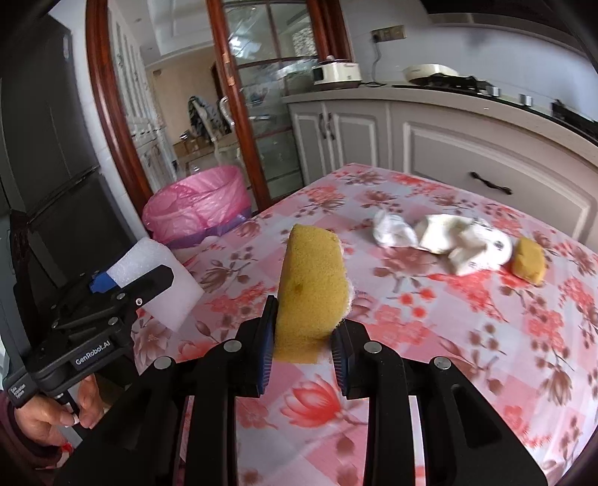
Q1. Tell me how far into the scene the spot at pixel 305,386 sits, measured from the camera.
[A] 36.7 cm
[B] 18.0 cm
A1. B

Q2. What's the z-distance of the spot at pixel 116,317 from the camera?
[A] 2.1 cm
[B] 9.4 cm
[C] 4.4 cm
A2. B

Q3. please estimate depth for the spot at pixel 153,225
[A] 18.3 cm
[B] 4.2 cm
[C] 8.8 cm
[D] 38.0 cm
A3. D

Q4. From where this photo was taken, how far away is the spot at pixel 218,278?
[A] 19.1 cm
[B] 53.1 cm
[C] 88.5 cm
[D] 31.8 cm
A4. D

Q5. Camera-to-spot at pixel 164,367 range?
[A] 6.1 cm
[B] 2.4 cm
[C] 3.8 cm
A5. A

